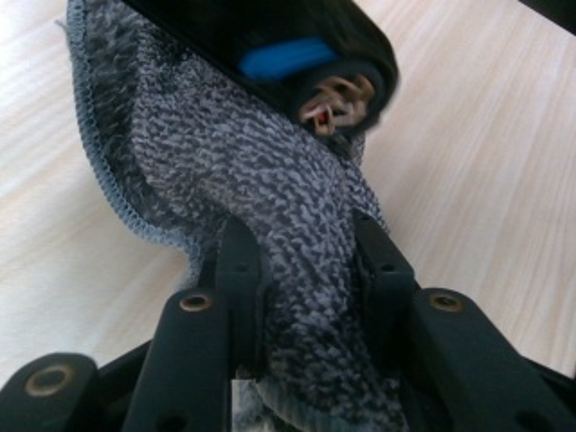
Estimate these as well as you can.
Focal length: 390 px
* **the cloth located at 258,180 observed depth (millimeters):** 85
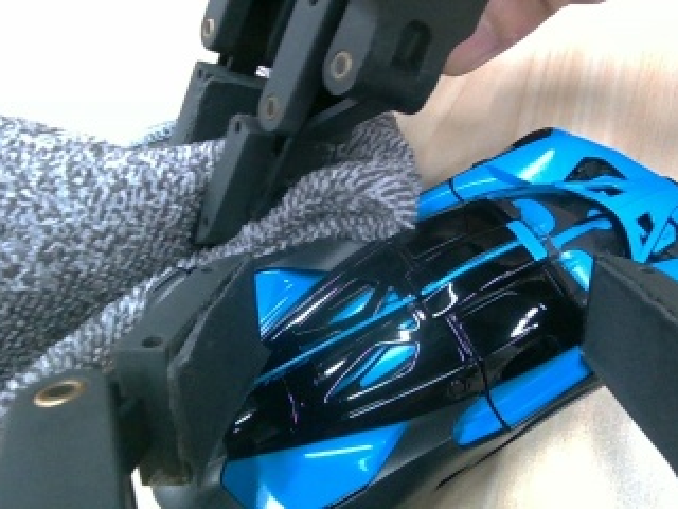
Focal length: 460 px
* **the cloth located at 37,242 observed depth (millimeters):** 109
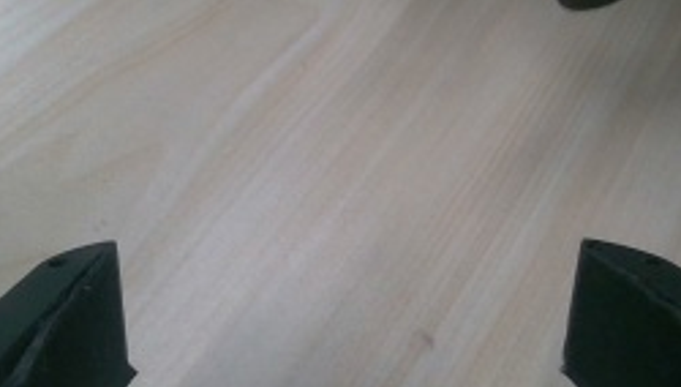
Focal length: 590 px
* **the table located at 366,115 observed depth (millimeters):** 182
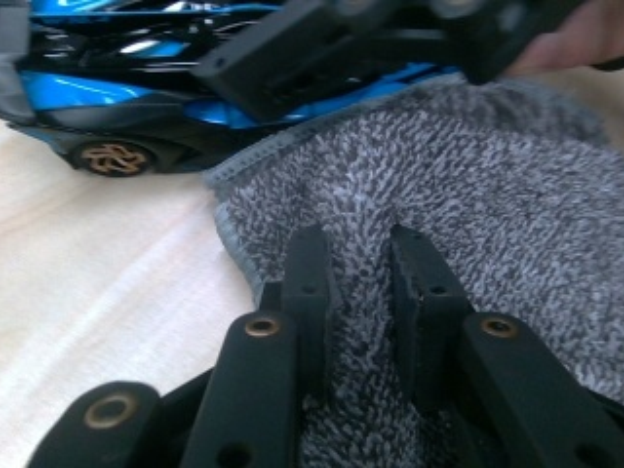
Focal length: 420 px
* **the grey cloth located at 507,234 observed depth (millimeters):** 114
